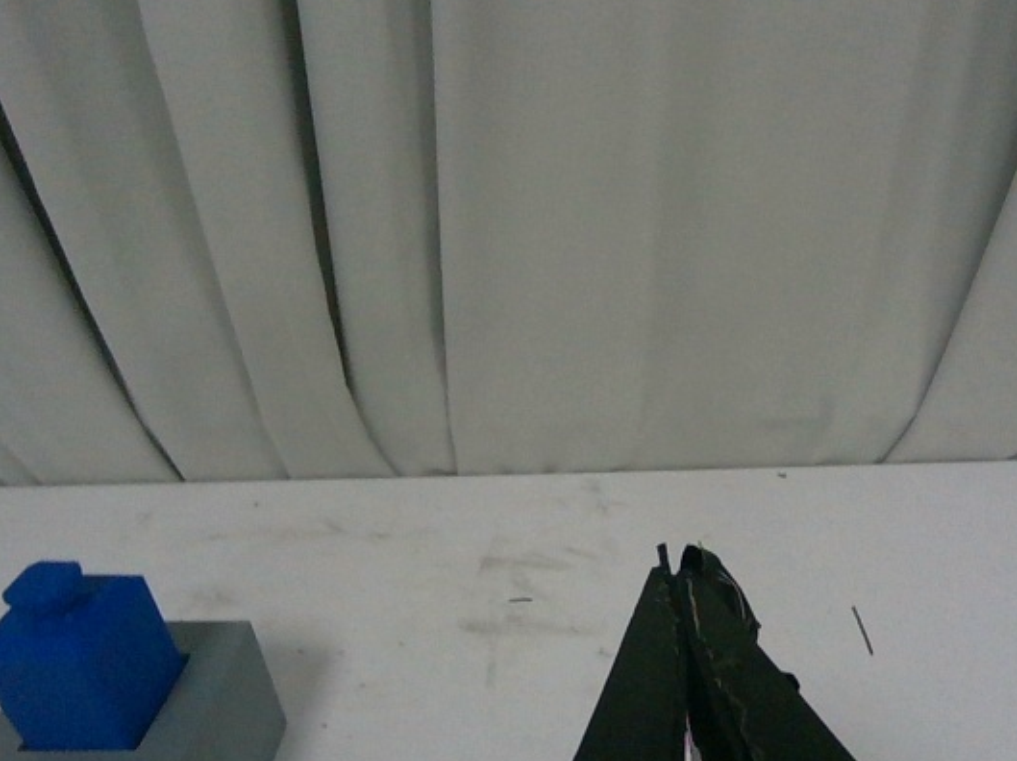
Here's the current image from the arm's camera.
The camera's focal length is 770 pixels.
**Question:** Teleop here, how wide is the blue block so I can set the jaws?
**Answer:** 2.8 inches

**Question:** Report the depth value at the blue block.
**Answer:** 10.9 inches

